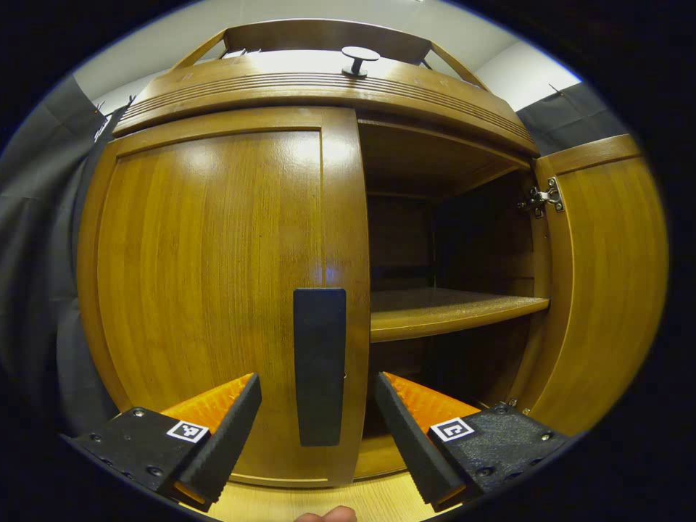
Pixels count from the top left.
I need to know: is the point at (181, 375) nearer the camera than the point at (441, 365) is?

yes

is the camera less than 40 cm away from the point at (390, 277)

no

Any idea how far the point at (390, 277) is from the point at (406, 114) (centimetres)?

38.7 cm

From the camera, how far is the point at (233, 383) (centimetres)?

11.6 cm

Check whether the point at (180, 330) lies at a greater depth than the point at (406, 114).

no

